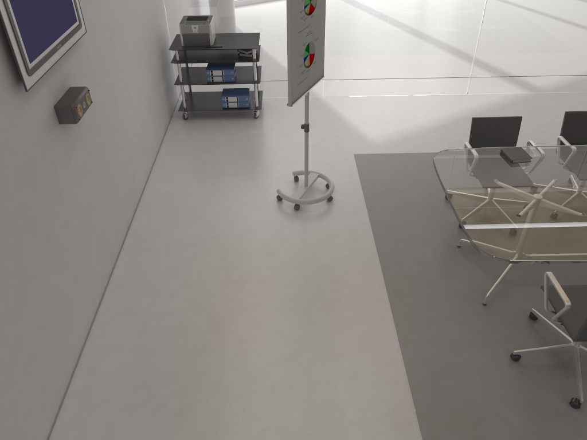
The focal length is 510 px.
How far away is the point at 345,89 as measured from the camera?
6546 mm

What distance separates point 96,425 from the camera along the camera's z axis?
292 cm

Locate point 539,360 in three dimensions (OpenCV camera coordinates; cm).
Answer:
(157, 90, 325)

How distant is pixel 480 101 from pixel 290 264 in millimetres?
3906

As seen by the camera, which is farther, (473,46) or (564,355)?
(473,46)

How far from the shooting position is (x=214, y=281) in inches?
152

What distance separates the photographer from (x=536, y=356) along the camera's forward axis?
10.7 ft

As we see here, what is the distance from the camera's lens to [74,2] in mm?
3223

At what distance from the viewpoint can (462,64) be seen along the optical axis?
6.39 m

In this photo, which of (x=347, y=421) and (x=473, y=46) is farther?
(x=473, y=46)

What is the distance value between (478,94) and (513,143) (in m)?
2.52

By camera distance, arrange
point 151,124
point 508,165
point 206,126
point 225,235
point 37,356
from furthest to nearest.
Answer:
1. point 206,126
2. point 151,124
3. point 225,235
4. point 508,165
5. point 37,356

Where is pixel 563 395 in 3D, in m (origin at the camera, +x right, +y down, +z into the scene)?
(1.62, 1.05, 3.05)

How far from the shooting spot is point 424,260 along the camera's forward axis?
13.2ft

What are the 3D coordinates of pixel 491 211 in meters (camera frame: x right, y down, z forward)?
(1.30, -0.06, 3.33)

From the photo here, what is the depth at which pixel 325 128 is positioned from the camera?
5.89 m

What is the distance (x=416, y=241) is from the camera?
4215 millimetres

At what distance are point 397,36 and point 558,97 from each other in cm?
227

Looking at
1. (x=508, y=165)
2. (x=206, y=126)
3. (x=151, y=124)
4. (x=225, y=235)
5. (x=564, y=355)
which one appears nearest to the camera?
(x=564, y=355)

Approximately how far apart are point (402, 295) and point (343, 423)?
3.71 ft

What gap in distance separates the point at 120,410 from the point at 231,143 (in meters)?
3.29

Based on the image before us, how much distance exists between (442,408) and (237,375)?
4.11ft

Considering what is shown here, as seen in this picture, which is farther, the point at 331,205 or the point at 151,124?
the point at 151,124
